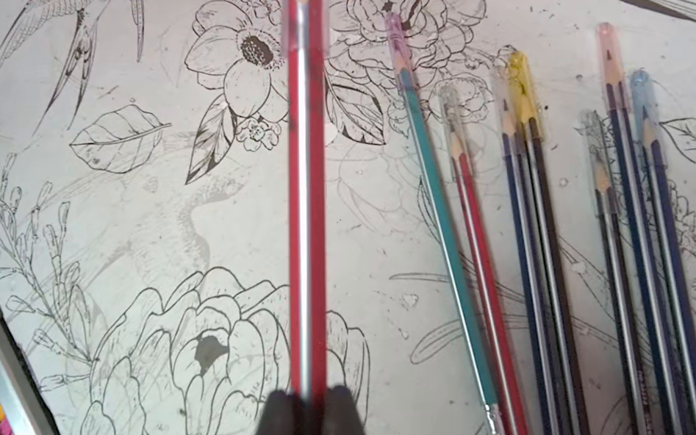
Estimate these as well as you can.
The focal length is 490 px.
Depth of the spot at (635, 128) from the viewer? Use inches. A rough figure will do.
I'd say 10 inches.

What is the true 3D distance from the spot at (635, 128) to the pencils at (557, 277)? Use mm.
It's about 81 millimetres.

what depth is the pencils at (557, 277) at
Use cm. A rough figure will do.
Depth: 23 centimetres.

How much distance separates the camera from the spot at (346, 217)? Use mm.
I'd say 247 millimetres.

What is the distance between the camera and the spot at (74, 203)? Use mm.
Depth: 261 millimetres.

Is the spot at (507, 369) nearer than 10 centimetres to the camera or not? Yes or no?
No

